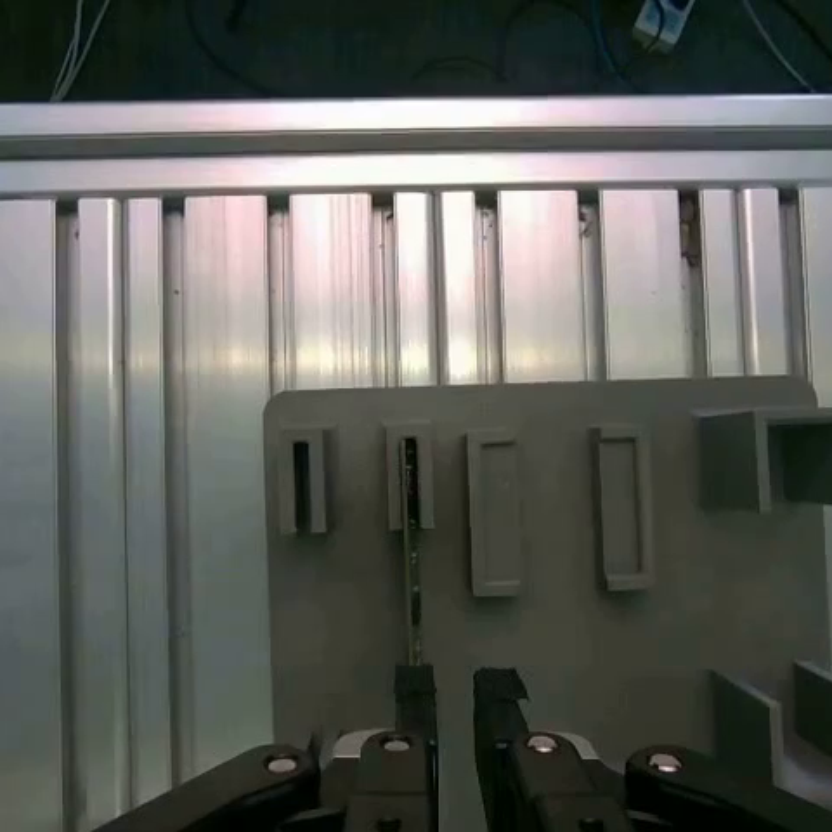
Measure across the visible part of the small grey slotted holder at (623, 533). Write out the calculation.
Physical size ≈ 20.5 cm
Edges: (272, 614), (825, 594)
Size in pixels = sqrt((825 - 272)^2 + (614 - 594)^2) = 553 px
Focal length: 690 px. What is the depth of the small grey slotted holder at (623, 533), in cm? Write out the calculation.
Depth = focal length * physical size / size in pixels = 690 * 20.5 / 553 = 25.6 cm
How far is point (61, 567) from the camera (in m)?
0.253
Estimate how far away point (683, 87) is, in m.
1.116
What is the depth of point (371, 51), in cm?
109.8
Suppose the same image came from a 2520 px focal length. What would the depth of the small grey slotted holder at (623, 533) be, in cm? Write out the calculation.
Depth = focal length * physical size / size in pixels = 2520 * 20.5 / 553 = 93.4 cm
